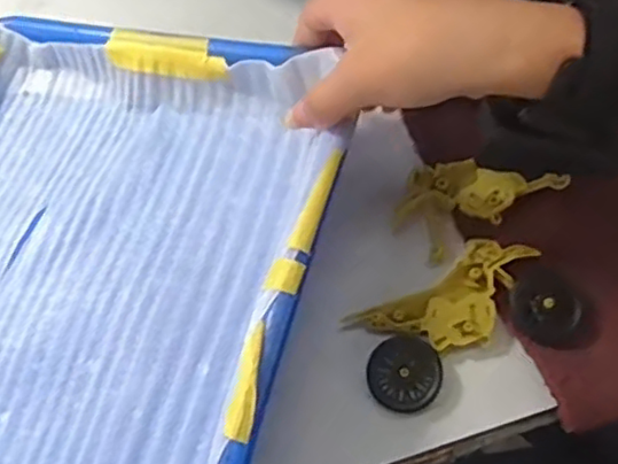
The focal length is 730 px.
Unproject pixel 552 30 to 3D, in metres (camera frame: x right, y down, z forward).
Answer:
(0.098, -0.081, 0.290)

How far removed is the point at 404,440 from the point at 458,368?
47 mm

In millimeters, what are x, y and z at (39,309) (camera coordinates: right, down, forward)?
(-139, 40, 378)

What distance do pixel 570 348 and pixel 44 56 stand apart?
0.348 metres

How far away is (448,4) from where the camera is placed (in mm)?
303

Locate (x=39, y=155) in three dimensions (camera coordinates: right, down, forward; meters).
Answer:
(-0.157, -0.044, 0.426)

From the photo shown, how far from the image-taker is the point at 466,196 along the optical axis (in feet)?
1.340

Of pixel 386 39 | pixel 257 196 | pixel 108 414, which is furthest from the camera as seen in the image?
pixel 257 196

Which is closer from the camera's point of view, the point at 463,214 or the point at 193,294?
the point at 193,294

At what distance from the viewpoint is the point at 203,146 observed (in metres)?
0.408

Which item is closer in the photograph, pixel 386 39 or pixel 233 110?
pixel 386 39

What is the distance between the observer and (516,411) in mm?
375

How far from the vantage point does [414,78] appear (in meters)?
0.308

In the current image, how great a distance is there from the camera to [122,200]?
1.314 ft

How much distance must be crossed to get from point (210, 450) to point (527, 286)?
18.5 centimetres

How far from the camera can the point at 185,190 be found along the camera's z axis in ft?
1.303

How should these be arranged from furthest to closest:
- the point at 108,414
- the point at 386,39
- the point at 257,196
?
the point at 257,196 → the point at 108,414 → the point at 386,39

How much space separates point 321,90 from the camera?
33.8cm

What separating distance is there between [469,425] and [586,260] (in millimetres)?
116

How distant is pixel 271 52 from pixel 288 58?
0.038 feet

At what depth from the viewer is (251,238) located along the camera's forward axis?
378 mm

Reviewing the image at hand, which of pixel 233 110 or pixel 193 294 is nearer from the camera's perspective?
pixel 193 294

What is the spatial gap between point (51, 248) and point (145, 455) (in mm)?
126
